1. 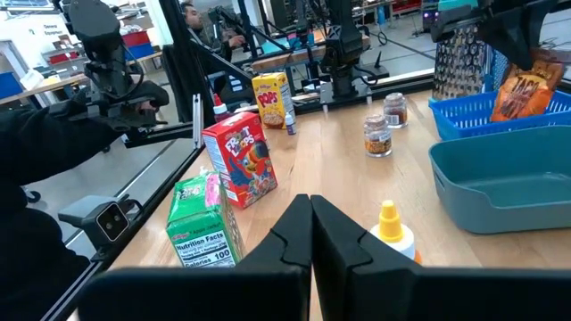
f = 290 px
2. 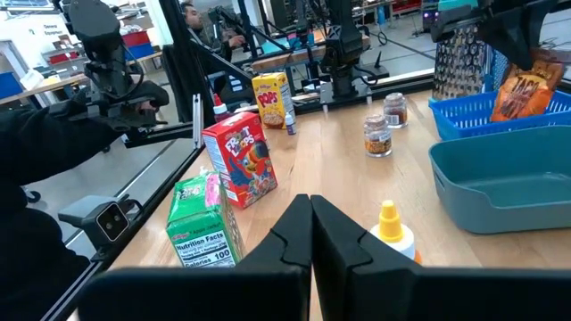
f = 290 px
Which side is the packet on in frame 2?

right

